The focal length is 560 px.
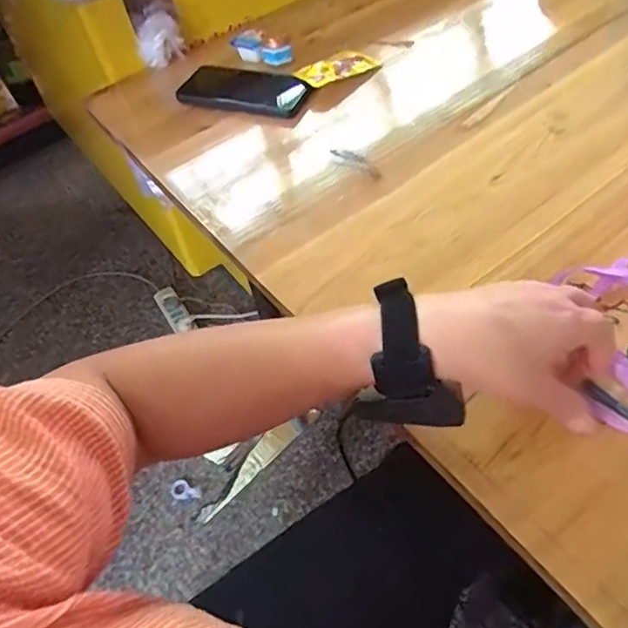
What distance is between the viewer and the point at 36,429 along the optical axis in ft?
0.899

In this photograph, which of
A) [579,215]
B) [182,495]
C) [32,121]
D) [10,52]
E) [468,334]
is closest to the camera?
[468,334]

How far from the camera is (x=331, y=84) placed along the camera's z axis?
67.7 cm

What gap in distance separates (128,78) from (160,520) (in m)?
0.828

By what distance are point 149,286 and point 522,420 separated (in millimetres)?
1286

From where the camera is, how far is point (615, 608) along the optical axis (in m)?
0.316

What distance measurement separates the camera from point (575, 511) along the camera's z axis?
1.149 feet

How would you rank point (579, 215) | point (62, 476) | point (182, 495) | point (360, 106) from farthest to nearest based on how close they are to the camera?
point (182, 495) > point (360, 106) > point (579, 215) > point (62, 476)

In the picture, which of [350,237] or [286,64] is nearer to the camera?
[350,237]

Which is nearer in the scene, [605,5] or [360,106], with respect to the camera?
[360,106]

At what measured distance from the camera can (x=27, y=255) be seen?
163.9 centimetres

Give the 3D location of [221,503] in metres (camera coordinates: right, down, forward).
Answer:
(-0.188, 0.387, 1.141)

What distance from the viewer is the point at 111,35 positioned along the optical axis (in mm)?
727

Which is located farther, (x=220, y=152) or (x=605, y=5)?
(x=605, y=5)

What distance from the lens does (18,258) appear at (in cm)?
165.1

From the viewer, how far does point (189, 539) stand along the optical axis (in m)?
1.113

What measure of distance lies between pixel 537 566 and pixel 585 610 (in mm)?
32

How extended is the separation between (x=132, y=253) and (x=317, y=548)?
3.892 feet

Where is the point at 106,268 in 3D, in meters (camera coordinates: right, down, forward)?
(-0.595, -0.130, 1.605)

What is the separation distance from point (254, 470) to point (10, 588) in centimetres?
99.5

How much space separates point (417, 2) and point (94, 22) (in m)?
0.451

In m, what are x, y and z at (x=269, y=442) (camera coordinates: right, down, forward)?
(-0.095, 0.275, 1.200)

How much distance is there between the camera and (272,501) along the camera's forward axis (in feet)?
3.763
